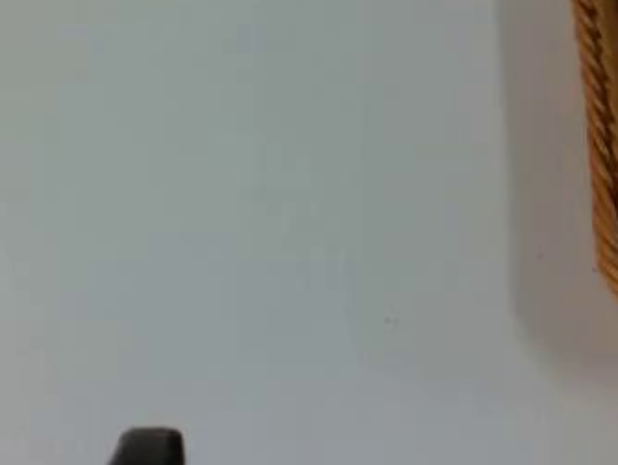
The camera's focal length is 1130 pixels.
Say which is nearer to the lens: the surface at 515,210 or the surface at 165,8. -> the surface at 515,210
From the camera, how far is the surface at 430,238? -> 50.0 cm
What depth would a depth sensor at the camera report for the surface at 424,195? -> 51.4 cm
